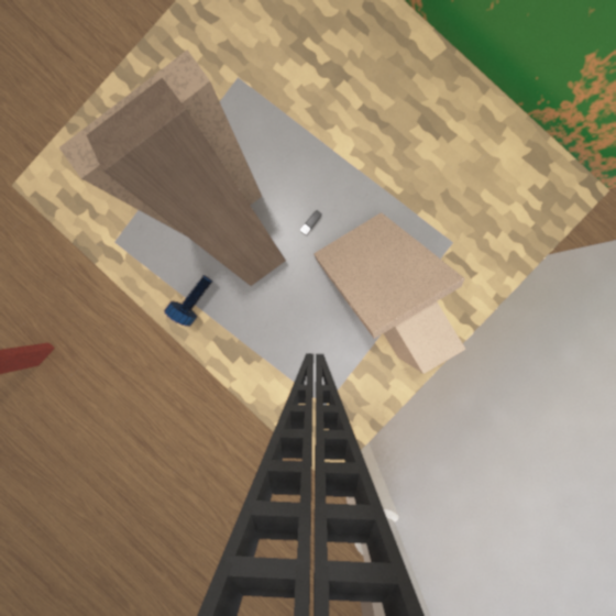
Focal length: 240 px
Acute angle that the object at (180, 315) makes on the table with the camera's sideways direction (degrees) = 52
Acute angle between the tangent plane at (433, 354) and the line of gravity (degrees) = 90
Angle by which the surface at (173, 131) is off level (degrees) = 71
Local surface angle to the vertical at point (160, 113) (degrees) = 71
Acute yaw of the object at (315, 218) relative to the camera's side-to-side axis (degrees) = 51
